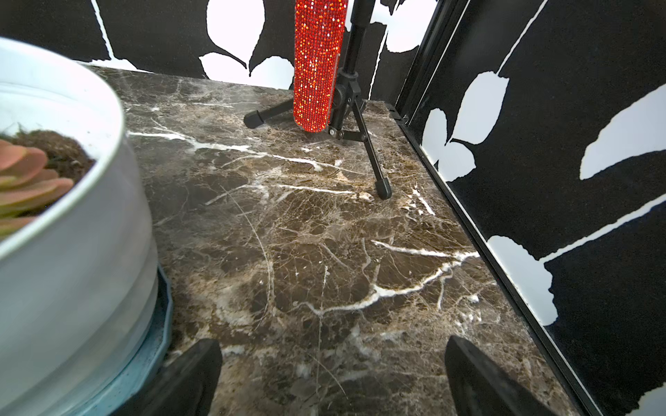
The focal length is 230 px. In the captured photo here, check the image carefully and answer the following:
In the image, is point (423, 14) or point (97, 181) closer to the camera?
point (97, 181)

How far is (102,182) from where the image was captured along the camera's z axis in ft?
0.215

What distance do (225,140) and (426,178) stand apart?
0.824 ft

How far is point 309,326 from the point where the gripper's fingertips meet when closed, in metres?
0.075

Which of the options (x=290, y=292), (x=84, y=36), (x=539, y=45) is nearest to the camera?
(x=290, y=292)

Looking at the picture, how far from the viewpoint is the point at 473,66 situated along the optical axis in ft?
1.113

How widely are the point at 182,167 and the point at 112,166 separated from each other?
0.582ft

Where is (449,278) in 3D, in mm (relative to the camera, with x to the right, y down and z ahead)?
(112, 56, 217)

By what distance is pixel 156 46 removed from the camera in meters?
0.325

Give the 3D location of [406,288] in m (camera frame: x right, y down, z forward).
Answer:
(0.065, 0.060, 0.200)

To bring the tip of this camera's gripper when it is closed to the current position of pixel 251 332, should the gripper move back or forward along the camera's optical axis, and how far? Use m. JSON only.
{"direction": "forward", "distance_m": 0.060}

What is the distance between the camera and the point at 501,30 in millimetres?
298

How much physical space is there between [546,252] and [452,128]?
21.0cm

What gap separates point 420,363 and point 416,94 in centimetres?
42.9

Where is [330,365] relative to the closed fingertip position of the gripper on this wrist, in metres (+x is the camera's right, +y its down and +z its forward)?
(0.000, 0.042, 0.058)

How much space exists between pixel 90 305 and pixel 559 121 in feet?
1.249

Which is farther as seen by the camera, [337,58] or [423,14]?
[423,14]

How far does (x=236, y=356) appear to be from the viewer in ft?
0.475

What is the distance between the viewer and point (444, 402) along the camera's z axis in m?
0.154

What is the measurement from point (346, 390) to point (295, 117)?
0.730 ft

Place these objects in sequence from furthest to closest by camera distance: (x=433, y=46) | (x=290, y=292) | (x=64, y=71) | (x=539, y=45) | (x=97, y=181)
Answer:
(x=433, y=46), (x=539, y=45), (x=290, y=292), (x=64, y=71), (x=97, y=181)

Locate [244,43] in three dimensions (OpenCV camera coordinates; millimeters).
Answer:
(-126, -235, 343)

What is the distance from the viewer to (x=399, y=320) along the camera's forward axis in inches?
7.15

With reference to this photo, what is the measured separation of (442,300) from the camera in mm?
201

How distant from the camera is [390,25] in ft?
1.194

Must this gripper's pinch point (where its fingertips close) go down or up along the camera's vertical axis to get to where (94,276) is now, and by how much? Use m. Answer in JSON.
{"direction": "up", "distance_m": 0.033}
